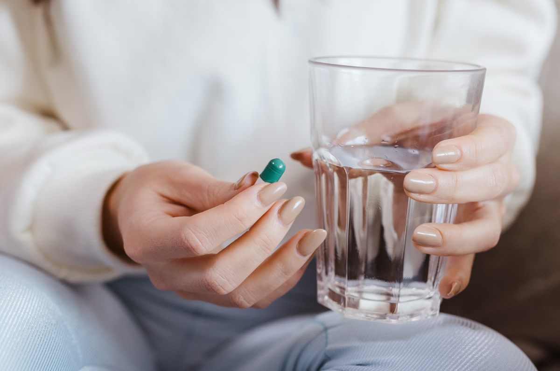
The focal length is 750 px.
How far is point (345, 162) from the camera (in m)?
0.353
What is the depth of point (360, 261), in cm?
36.2
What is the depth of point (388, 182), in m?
0.346
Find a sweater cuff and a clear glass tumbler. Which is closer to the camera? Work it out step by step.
Sweater cuff: at (80, 214), depth: about 41.0 cm
Clear glass tumbler: at (374, 171), depth: about 34.6 cm
Comparison: 34.6 < 41.0
Closer to the camera: clear glass tumbler
